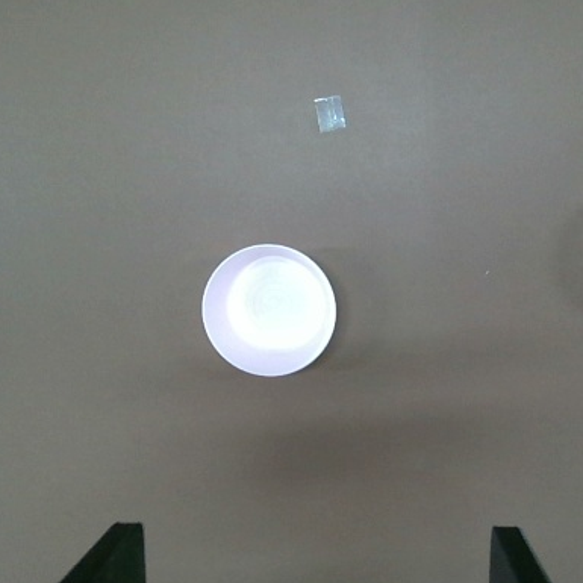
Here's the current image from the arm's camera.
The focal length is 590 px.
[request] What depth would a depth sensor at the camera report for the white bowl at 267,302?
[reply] about 56.6 cm
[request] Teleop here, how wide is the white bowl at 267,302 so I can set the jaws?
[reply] about 12.4 cm
